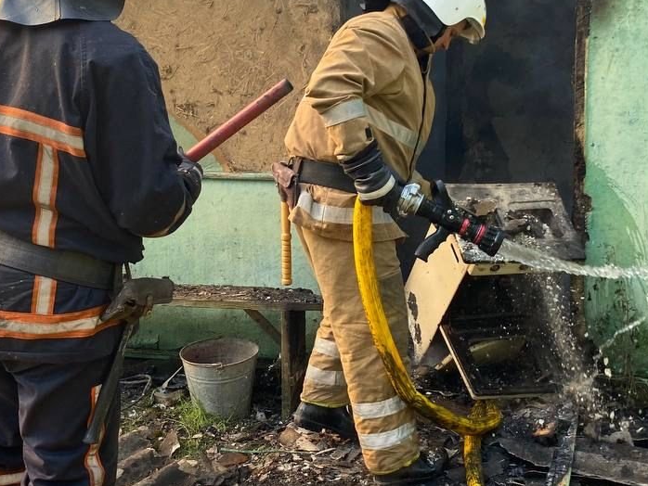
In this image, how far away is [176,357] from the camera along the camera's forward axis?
5704mm

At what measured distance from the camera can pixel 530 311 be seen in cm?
490

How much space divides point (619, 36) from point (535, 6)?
1.95 meters

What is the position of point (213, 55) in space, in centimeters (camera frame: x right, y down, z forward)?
(-74, -127, 526)

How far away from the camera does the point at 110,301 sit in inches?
101

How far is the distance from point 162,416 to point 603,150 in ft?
10.4

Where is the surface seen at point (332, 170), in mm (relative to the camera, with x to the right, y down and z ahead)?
(45, -368, 3931)

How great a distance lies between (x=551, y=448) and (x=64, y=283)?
277 cm

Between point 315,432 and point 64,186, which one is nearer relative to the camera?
point 64,186

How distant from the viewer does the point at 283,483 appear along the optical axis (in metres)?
4.01

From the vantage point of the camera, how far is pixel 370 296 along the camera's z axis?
3743 millimetres

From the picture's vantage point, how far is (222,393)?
4.76 metres

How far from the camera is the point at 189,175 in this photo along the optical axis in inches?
99.5

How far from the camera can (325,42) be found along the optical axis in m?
5.12

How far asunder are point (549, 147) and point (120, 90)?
16.4 ft

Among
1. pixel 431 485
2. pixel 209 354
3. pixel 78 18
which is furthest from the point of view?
pixel 209 354

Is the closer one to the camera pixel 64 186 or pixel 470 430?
pixel 64 186

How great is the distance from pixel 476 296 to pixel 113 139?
3.13 metres

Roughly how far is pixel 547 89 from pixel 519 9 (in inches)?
28.0

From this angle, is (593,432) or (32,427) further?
(593,432)

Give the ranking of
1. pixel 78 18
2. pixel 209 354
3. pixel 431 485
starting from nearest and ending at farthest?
1. pixel 78 18
2. pixel 431 485
3. pixel 209 354

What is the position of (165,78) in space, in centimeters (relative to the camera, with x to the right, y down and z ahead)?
(-108, -113, 536)

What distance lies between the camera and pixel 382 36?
3745mm
